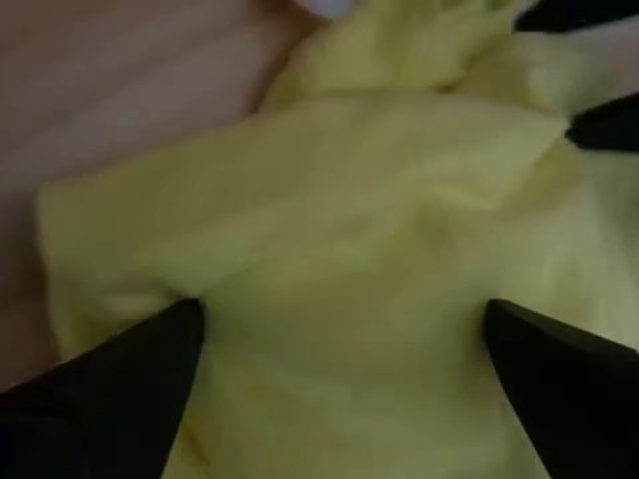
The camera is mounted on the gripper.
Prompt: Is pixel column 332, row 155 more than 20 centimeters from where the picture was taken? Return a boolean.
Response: False

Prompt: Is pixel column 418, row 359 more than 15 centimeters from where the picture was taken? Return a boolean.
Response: False

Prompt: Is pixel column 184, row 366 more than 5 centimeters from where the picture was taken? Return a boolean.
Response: True

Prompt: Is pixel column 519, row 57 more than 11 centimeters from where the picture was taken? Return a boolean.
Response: True

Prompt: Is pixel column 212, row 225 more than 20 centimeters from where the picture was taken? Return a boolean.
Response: False

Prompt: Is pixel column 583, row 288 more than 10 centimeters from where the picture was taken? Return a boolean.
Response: True

